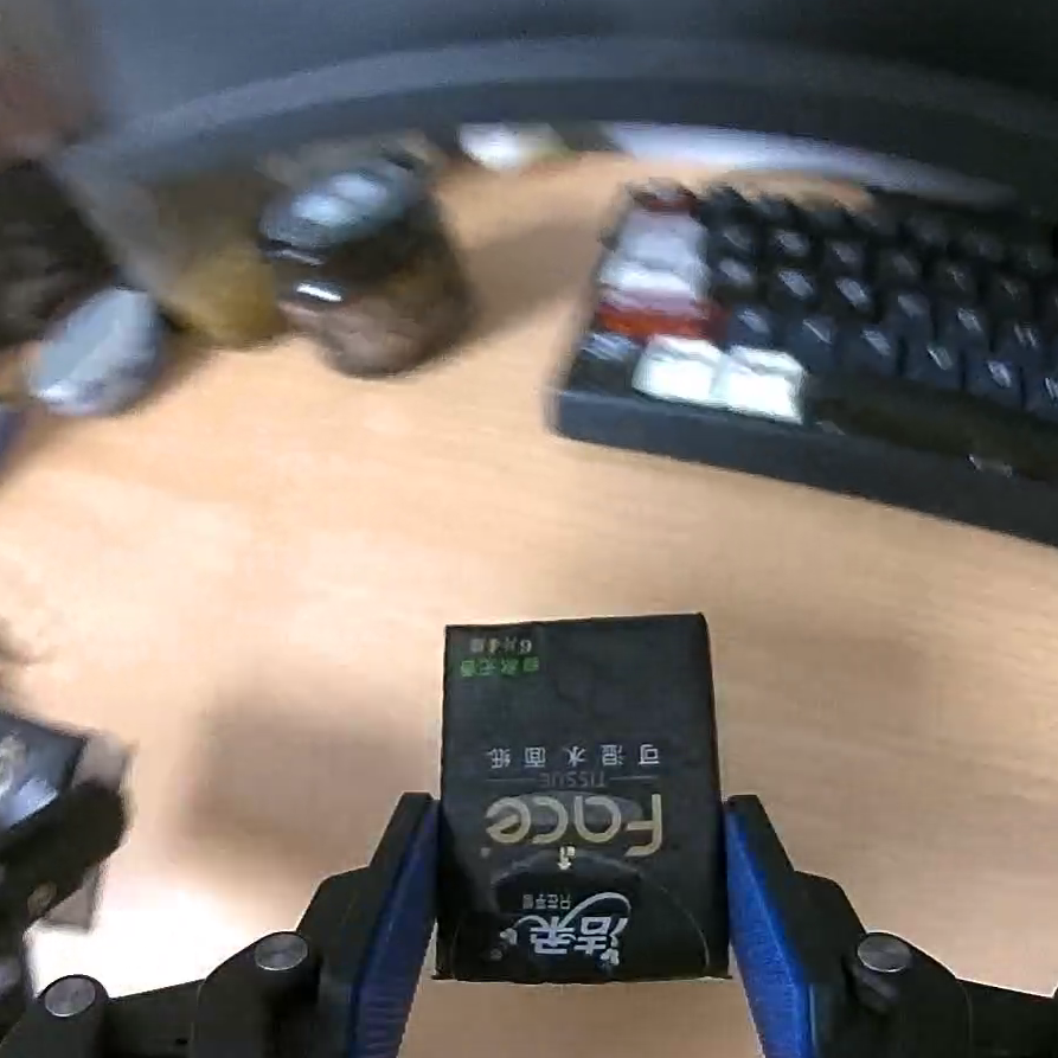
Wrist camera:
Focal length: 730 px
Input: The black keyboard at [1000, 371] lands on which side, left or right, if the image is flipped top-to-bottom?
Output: Right
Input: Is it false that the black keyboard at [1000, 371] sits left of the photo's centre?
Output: Yes
